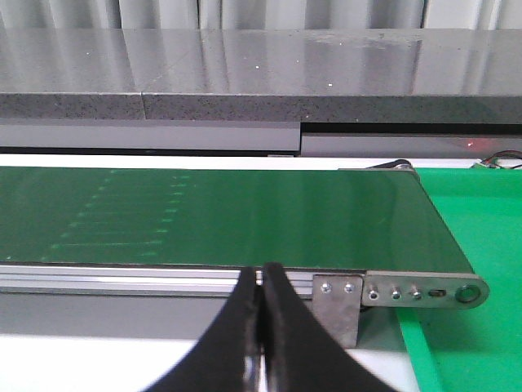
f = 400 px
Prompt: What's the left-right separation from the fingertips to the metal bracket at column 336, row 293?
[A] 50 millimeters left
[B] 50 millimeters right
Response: B

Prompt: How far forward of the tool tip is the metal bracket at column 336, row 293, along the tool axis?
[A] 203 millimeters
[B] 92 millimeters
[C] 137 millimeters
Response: C

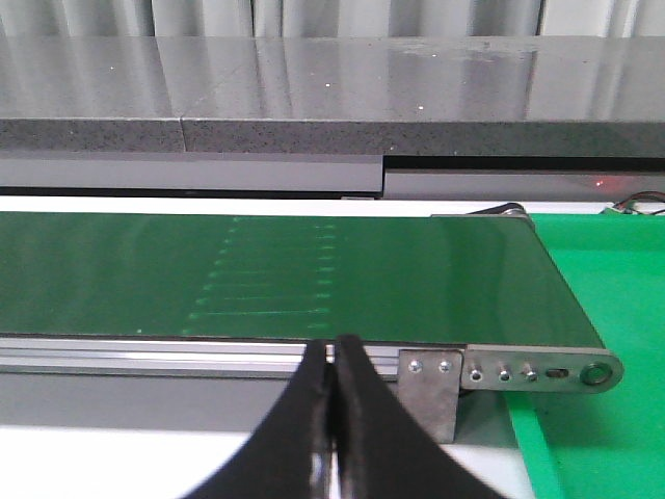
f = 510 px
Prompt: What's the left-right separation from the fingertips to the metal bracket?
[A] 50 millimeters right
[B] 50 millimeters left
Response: A

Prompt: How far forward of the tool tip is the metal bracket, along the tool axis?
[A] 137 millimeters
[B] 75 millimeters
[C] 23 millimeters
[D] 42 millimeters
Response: A

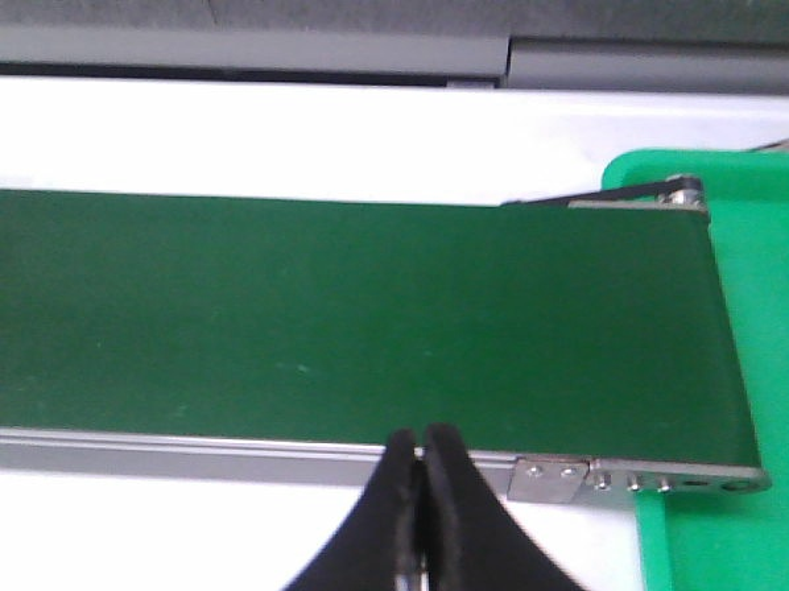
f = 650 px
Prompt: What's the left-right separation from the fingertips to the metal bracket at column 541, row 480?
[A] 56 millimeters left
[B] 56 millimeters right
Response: B

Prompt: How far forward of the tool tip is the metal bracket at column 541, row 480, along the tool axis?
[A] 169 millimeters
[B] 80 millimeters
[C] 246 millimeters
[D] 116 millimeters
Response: A

